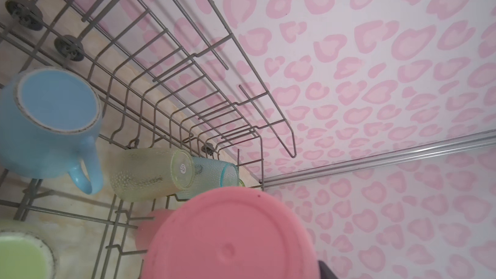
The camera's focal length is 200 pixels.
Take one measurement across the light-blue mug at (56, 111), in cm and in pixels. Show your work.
Real span ≈ 11.1 cm
Edges: (38, 179), (67, 71)
Span in the image = √((67 − 38)² + (179 − 71)²) = 112 px
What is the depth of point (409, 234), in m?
0.620
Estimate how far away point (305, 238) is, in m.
0.074
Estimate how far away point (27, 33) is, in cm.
27.1
